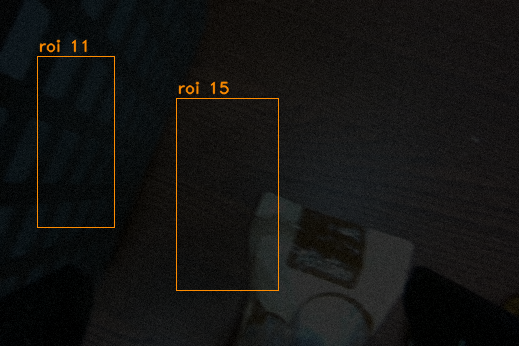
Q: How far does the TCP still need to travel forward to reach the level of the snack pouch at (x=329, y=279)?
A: About 153 millimeters.
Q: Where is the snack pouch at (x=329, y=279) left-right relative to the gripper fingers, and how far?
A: Right 88 millimeters.
